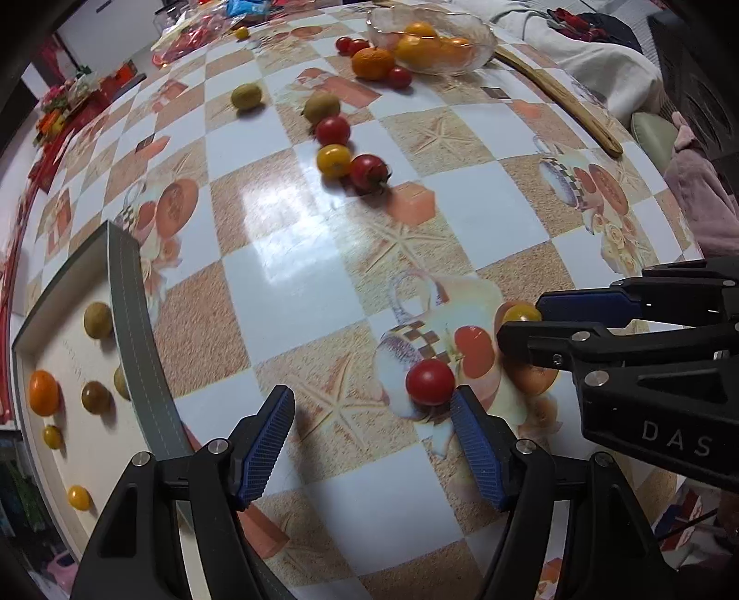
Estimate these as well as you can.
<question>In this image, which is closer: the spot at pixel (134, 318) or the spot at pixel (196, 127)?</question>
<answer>The spot at pixel (134, 318)</answer>
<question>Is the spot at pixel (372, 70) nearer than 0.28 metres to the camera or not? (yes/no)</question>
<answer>Yes</answer>
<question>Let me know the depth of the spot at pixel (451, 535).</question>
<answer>0.113 metres</answer>
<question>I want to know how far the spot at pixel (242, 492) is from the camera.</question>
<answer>0.061 metres</answer>
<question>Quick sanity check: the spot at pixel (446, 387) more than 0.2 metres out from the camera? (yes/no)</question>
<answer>No</answer>
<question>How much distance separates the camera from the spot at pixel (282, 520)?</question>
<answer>0.115 metres</answer>
